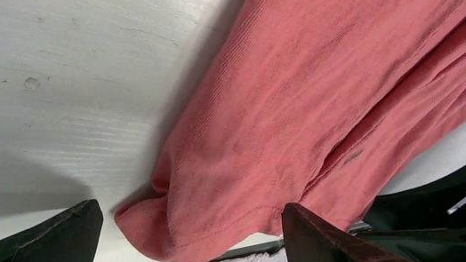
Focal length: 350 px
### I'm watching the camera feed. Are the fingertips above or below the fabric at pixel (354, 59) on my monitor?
Below.

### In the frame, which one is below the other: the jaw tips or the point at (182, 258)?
The point at (182, 258).

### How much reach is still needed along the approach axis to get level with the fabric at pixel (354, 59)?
About 2.1 inches.

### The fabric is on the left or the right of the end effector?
Right.

